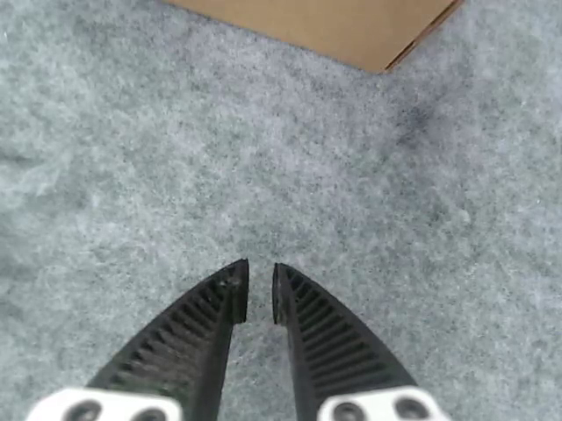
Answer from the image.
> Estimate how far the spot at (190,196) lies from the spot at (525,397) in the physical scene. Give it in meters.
About 0.218 metres.
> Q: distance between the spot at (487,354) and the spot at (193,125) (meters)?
About 0.202 metres.
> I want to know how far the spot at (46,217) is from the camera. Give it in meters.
About 0.188 metres.
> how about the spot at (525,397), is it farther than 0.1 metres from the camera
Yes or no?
Yes.
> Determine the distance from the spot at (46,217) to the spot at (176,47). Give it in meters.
About 0.104 metres.
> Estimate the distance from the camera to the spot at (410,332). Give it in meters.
About 0.215 metres.
